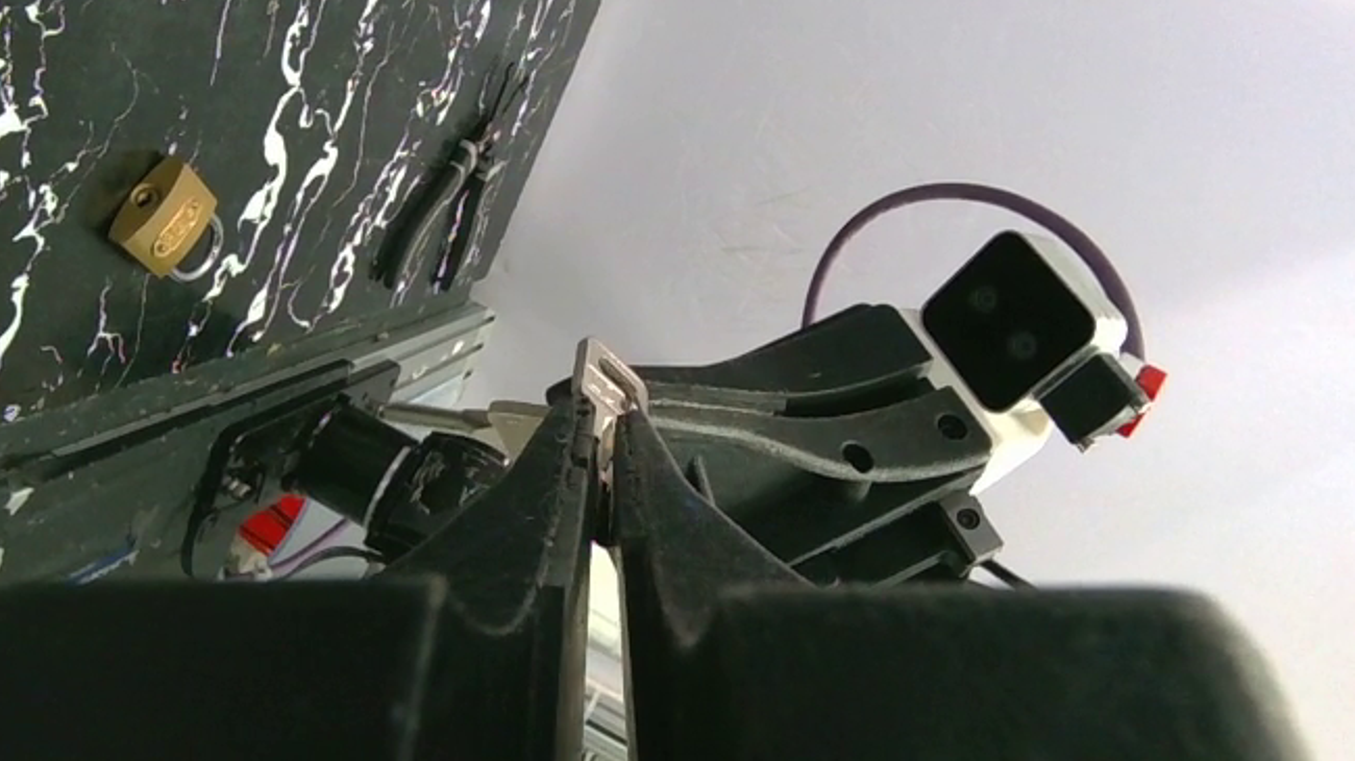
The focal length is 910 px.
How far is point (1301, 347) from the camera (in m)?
0.68
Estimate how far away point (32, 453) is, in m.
0.34
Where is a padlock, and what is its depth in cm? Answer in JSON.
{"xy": [167, 217], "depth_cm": 31.9}
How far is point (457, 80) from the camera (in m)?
0.53
